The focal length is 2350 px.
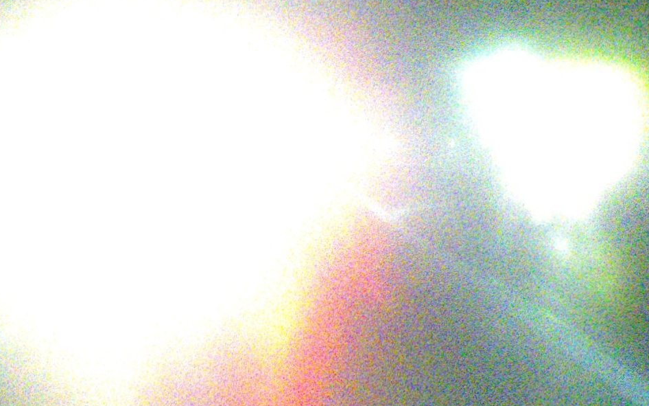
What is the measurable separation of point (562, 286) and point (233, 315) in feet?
95.4

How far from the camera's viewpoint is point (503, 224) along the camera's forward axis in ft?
174

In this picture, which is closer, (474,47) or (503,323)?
(503,323)

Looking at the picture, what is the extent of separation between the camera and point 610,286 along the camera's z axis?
57.9m

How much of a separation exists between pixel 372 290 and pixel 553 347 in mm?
28840

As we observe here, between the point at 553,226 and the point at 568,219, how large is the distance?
1.20 feet

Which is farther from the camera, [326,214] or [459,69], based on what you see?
[459,69]

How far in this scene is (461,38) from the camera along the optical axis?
66463 mm

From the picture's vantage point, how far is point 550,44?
2278 inches

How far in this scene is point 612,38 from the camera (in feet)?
189

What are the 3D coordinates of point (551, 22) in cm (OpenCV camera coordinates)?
(558, -440, 5783)

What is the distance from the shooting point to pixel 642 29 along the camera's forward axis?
189 ft

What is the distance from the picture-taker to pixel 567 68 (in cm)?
5779

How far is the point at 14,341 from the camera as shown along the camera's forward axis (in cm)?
1557

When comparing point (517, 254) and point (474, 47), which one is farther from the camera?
point (474, 47)

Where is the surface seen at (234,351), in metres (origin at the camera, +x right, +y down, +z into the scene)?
(-0.93, 1.52, 24.37)

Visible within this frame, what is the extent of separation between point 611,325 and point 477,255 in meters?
3.68

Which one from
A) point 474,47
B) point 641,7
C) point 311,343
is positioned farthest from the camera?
point 474,47

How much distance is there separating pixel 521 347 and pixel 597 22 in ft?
26.6

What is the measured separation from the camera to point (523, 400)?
172 feet

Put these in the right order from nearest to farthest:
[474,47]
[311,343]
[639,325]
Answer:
[311,343], [639,325], [474,47]

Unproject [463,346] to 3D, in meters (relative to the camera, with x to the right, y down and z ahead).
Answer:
(3.12, 3.20, 53.04)

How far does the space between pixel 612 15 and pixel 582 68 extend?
148 centimetres
